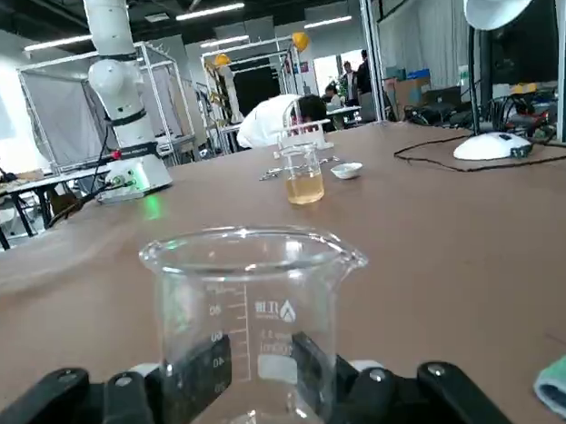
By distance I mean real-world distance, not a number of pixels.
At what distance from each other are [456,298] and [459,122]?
1.08m

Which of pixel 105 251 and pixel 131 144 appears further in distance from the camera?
pixel 131 144

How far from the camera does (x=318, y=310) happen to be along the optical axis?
0.12 m

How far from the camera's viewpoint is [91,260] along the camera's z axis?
58.2cm

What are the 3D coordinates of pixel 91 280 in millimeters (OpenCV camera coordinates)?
(-270, 96, 493)

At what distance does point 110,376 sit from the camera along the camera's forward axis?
0.928 feet

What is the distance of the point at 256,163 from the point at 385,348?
1.07 meters

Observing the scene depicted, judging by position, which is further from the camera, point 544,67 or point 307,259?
point 544,67

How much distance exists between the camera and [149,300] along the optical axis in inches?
15.72

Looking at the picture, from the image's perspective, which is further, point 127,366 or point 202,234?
point 127,366

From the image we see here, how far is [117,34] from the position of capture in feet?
3.29

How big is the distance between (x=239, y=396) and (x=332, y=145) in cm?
121.5

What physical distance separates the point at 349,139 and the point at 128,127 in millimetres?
792

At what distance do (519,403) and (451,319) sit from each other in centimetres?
8.0

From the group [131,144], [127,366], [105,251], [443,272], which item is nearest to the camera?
[127,366]

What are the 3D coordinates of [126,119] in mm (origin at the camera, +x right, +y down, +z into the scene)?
(-463, -275, 1037)

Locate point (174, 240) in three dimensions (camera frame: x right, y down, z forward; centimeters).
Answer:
(-5.0, 1.3, 16.4)

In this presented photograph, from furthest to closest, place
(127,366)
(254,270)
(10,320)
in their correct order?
(10,320) > (127,366) > (254,270)

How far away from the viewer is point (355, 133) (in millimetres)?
1489

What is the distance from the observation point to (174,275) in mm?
120

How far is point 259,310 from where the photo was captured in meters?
0.12

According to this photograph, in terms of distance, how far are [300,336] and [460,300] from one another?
219mm

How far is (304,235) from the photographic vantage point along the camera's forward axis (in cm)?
17.6
